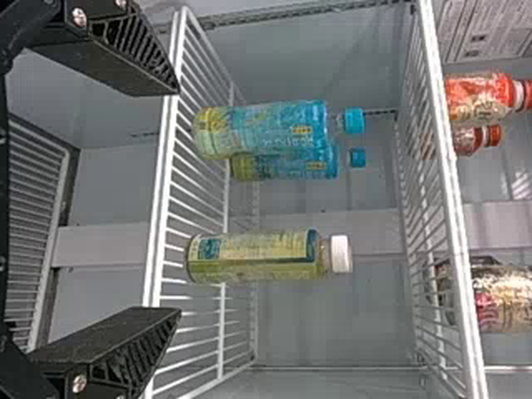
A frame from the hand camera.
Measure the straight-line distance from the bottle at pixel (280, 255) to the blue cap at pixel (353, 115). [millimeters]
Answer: 186 mm
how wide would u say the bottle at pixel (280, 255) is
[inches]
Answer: 2.1 in
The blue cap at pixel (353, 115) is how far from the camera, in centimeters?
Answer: 43.4 cm
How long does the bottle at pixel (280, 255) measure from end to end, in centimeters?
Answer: 18.9 cm
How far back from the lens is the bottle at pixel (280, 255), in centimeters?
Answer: 39.8 cm
